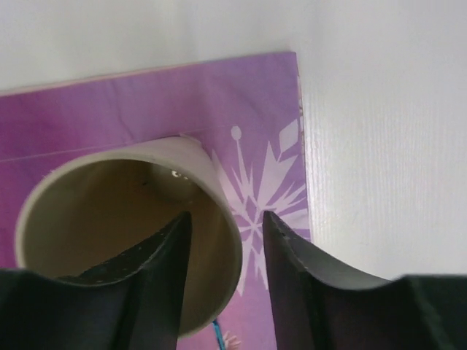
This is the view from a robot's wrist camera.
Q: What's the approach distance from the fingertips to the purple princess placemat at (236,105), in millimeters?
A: 104 mm.
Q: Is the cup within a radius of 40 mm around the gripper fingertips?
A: No.
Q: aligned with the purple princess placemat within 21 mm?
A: Yes.
